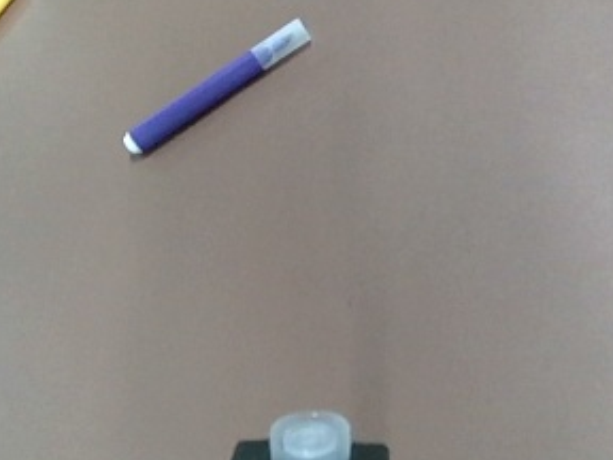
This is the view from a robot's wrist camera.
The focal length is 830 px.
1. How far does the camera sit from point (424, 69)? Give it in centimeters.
Roughly 45.8 centimeters.
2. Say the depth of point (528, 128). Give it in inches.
Roughly 16.3 inches.
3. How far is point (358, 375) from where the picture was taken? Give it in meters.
Roughly 0.392 meters.
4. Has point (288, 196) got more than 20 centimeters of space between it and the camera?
Yep.
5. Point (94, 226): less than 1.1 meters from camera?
Yep.
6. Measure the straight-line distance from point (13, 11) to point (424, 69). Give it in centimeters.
Roughly 35.8 centimeters.
